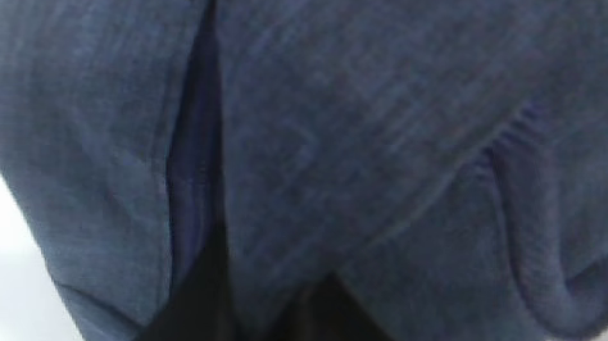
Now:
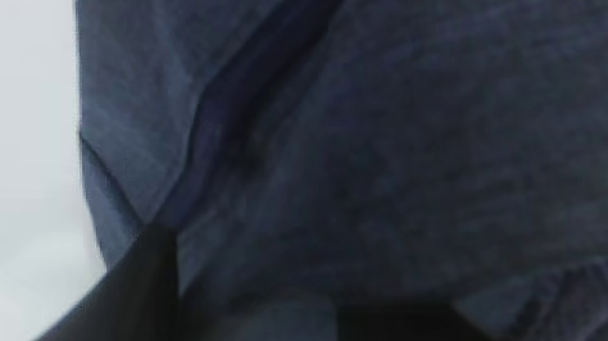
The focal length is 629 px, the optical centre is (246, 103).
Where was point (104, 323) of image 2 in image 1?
on the gripper
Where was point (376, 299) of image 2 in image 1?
on the gripper
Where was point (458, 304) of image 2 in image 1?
on the gripper
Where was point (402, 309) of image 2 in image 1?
on the gripper
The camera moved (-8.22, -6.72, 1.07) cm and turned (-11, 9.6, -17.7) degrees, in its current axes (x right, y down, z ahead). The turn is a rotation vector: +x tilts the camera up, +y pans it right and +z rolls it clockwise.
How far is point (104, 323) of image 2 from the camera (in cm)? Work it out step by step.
In image 1: it moves with the camera, so can't triangulate
Depth ≈ 8.4 cm
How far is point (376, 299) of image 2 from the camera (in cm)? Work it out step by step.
In image 1: it moves with the camera, so can't triangulate
Depth ≈ 9.0 cm
